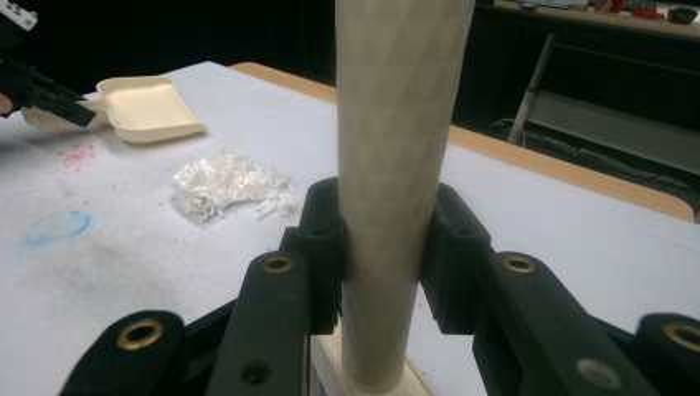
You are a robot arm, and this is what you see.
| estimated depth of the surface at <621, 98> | 1380 millimeters |
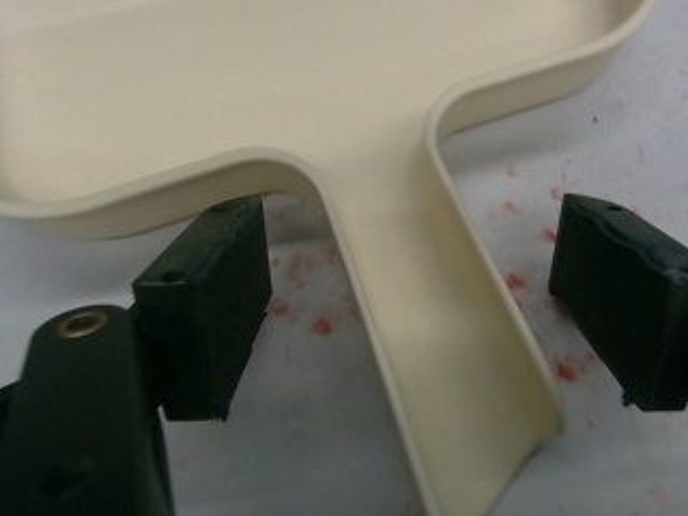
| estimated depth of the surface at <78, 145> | 135 millimeters |
